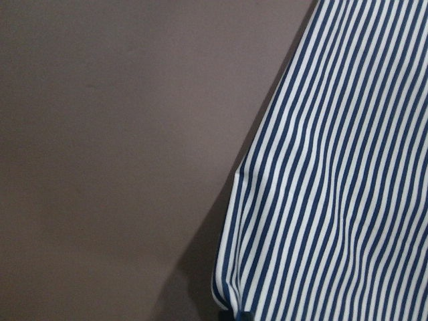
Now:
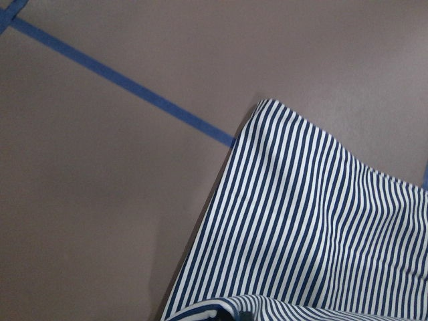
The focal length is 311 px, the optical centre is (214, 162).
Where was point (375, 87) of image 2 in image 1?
out of view
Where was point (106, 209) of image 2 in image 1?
[169, 9]
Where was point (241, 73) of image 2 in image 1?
out of view
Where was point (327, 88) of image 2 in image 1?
out of view
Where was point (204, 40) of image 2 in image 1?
out of view
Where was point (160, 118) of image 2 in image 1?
out of view
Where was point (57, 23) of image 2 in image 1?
out of view
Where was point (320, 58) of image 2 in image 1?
out of view
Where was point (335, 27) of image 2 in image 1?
out of view
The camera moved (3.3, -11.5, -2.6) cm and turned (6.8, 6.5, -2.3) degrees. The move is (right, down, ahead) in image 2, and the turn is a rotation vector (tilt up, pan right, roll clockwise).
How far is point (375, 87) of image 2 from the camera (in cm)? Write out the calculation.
In image 1: out of view, so can't triangulate
Depth ≈ 31.0 cm
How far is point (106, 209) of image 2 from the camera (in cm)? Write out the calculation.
In image 1: (169, 9)
Lens distortion: small
With the camera's turn undone = (169, 9) rotated by (-6.8, -6.5, 2.3) degrees = (141, 48)
Disparity in y = 48 - 209 = -161 px
Pixels from centre = 48 - 162 = -114 px
Depth = (focal length · move down - pixels from centre · move ahead) / disparity = (311 · (-11.5) - (-114) · (-2.6)) / (-161) = (-3576.5 - 296.4) / (-161) = -3872.9 / (-161) = 24.1 cm
